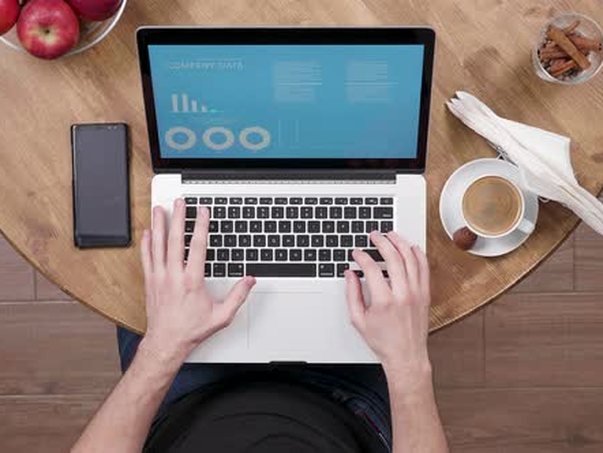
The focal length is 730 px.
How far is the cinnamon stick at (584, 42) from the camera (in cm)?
104.0
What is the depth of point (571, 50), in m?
1.038
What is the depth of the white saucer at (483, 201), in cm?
108.2
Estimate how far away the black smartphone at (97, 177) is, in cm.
108.2
